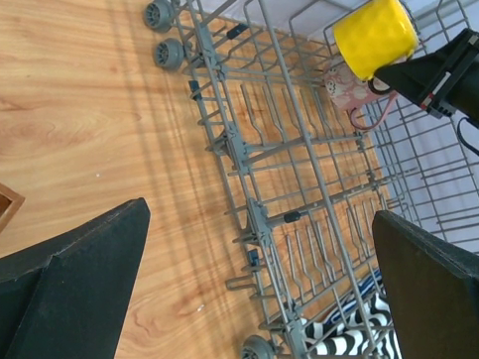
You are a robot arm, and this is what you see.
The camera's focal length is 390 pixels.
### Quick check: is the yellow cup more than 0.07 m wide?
yes

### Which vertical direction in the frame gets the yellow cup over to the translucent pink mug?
down

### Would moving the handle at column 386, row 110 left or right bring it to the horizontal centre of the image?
left

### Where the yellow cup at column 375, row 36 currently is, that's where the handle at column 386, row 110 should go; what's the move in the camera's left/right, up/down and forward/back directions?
left by 0.056 m, up by 0.076 m, back by 0.131 m

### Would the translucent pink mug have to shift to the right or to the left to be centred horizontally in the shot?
left

